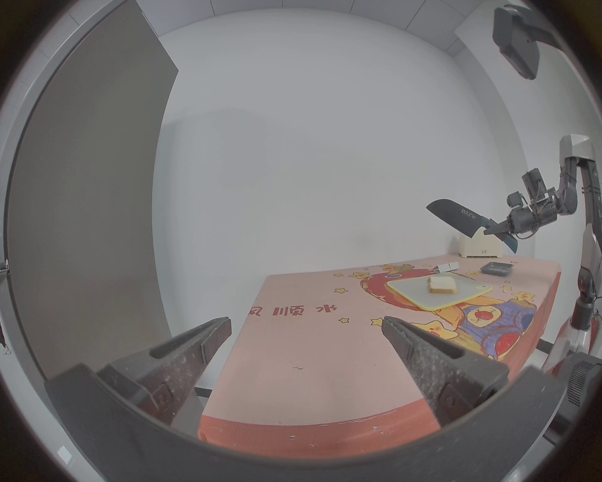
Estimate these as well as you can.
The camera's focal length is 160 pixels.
**How far into the scene is the bread located at (442,284), counting from the camera? No need to be exact. Answer in a sentence.**
The bread located at (442,284) sits 34 centimeters from the camera.

**is pixel (367,267) more distant from the lens than pixel (372,325)
Answer yes or no.**
Yes.

**How far from the camera would you say pixel (324,200) is? No need to be exact. Answer in a sentence.**
The scene depth at pixel (324,200) is 67 centimeters.

**Depth of pixel (382,190) from the viewer? No need to be exact. Answer in a sentence.**
Seen from the camera, pixel (382,190) lies at a depth of 69 centimeters.

**Estimate how far from the lens pixel (206,188) is. No need to be exact. Answer in a sentence.**
Looking through the camera, pixel (206,188) is about 63 centimeters away.

**does pixel (267,186) sit closer to the lens than pixel (353,306) does
Answer yes or no.**
No.

**how far apart pixel (367,267) and the bread located at (442,284)
No need to be exact. Answer in a sentence.**
The straight-line distance between pixel (367,267) and the bread located at (442,284) is 35 centimeters.

